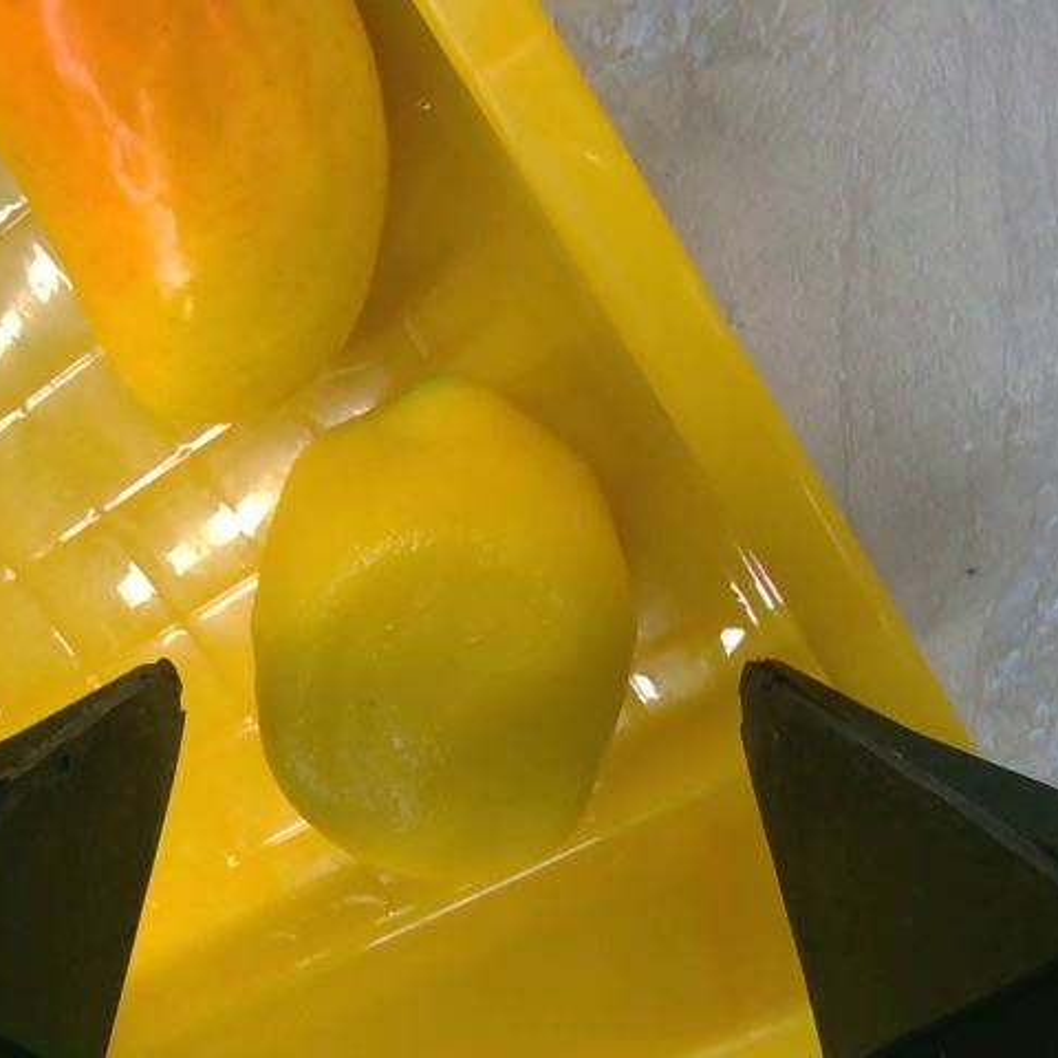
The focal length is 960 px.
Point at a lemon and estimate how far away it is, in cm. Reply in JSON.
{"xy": [444, 611], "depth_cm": 13.2}
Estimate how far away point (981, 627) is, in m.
0.184
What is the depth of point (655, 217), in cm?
11.1
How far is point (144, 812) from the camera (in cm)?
13.9
